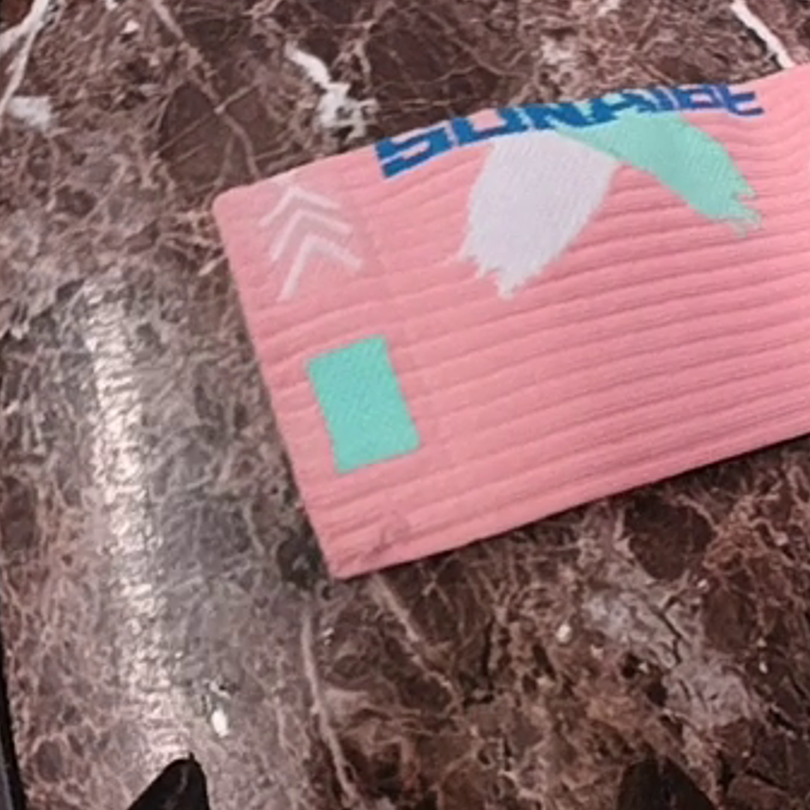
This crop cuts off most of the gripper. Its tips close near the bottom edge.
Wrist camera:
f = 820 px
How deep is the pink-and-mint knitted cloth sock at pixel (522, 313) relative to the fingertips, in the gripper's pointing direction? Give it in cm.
~7.5 cm
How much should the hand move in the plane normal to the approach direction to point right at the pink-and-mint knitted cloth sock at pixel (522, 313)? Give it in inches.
right 0.7 in / up 1.4 in
